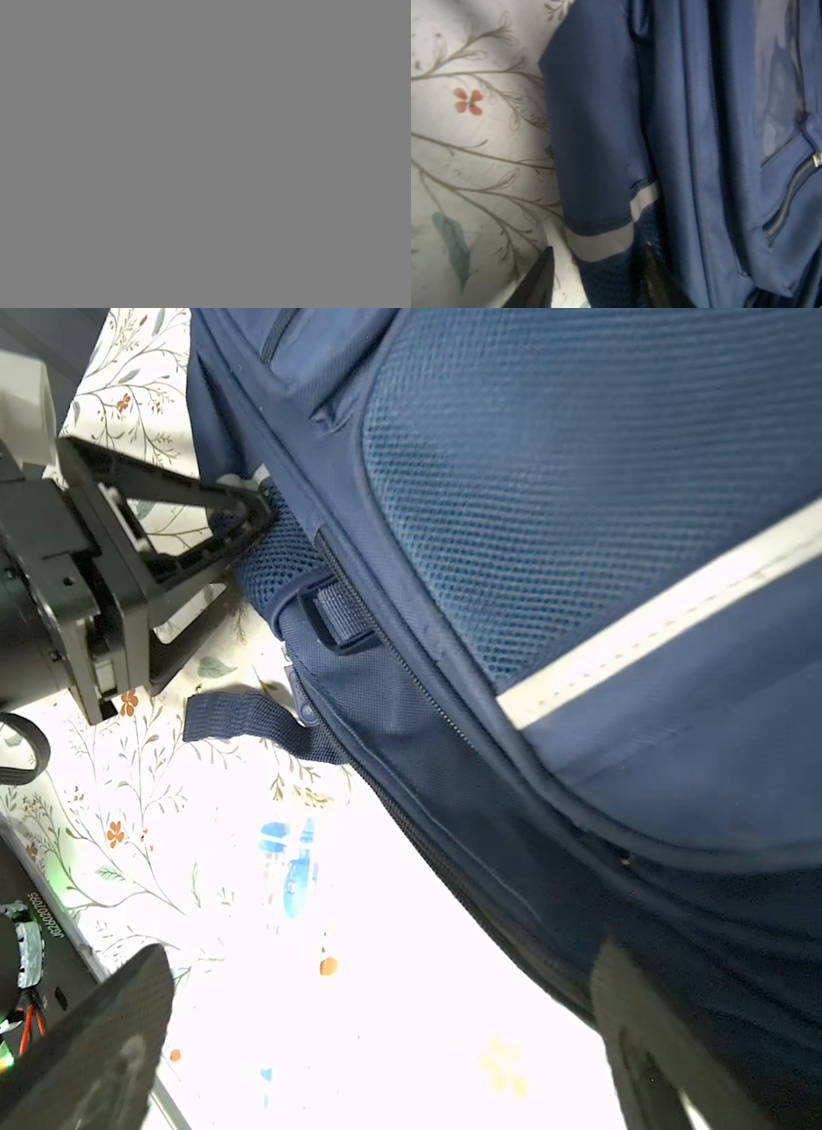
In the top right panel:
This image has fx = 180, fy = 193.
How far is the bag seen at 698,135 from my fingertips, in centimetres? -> Something like 7.8 cm.
